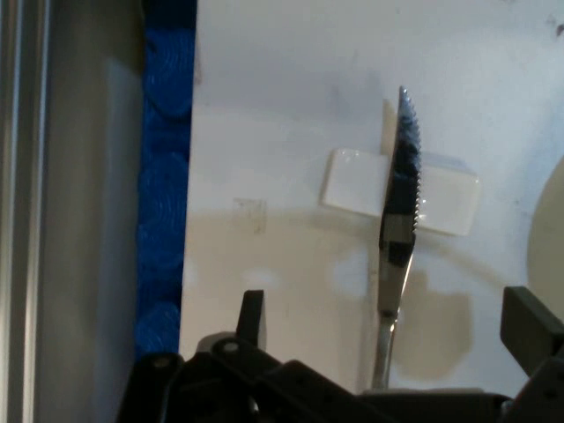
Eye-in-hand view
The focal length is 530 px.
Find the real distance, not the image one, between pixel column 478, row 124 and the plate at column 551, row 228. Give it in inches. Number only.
2.5
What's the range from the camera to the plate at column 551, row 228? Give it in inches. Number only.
10.7
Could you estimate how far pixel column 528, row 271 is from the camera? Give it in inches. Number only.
10.9
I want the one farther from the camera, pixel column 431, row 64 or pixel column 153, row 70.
pixel column 153, row 70
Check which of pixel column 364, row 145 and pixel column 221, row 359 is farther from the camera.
pixel column 364, row 145
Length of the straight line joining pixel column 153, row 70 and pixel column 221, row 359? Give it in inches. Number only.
18.7
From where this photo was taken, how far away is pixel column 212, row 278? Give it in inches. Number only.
12.2
